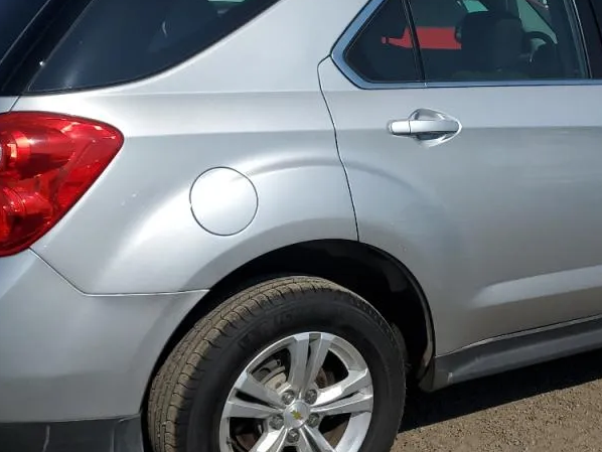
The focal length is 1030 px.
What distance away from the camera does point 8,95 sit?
8.66 ft

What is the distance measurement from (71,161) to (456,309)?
4.19ft

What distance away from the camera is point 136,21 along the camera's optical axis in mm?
2757

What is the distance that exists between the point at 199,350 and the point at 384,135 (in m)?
0.80

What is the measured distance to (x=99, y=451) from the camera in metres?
2.74

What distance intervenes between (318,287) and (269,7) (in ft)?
2.63

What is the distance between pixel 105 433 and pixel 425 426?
1.41 m

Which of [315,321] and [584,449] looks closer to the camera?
[315,321]

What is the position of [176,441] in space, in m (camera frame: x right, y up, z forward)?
(-0.32, -0.56, 2.75)

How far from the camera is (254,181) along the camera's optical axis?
274 centimetres

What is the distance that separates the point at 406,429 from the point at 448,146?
3.83 feet

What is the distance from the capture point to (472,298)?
10.5ft

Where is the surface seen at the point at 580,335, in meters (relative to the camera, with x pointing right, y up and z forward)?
(0.96, -0.38, 3.53)

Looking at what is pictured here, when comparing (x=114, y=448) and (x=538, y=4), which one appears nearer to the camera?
(x=114, y=448)

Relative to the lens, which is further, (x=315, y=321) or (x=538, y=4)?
(x=538, y=4)

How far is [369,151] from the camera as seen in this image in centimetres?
293

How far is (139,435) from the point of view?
277 centimetres

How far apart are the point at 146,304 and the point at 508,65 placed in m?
1.47

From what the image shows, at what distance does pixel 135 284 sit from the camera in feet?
8.61

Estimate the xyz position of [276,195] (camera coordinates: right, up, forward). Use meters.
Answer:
(-0.06, 0.08, 2.76)

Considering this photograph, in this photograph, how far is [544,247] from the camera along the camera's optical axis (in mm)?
3300
